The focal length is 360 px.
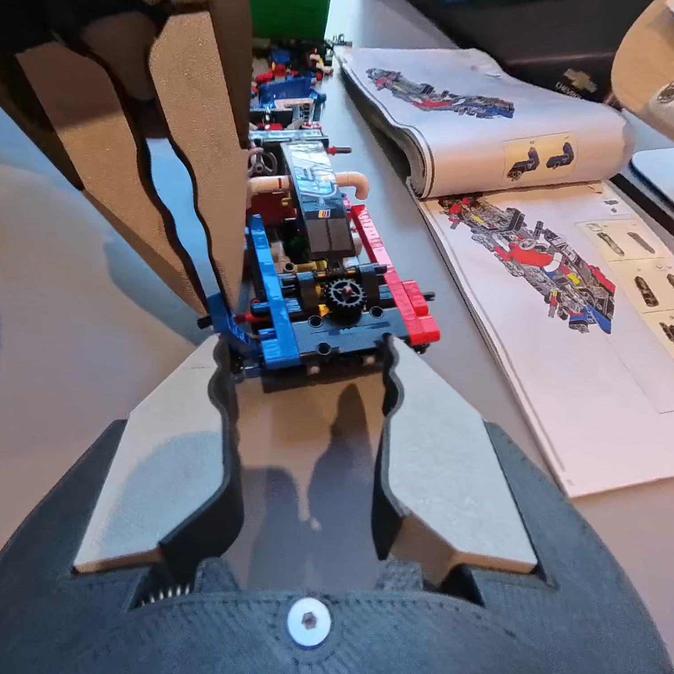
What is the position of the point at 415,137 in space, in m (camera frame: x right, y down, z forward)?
(0.059, -0.153, 0.308)

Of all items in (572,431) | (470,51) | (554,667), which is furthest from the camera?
(470,51)

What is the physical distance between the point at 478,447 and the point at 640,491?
0.623ft

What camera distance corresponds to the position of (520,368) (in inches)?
9.36

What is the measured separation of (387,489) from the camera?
0.072 metres

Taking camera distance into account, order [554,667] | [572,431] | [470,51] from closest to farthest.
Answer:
[554,667] → [572,431] → [470,51]

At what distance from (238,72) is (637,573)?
283 mm

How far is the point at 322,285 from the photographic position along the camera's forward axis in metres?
0.189

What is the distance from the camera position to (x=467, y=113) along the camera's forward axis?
34.4cm

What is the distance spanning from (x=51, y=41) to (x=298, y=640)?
0.178 m

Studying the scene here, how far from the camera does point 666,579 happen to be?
18.1 cm

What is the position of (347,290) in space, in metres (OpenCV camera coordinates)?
(0.004, -0.021, 0.177)

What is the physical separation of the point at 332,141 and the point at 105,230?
0.218 meters

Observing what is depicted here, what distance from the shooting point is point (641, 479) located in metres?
0.208

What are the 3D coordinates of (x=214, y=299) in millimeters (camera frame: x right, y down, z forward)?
(-58, -16, 167)

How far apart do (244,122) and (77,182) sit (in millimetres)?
65

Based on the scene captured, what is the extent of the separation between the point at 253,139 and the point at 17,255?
0.570ft

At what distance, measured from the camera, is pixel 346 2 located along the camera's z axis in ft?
1.830

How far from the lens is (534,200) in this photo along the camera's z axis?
0.341 meters

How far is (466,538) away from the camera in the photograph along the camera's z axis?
64 millimetres

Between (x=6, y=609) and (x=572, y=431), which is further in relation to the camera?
(x=572, y=431)

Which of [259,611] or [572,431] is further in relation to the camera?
[572,431]

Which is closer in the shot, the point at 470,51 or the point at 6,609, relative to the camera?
the point at 6,609
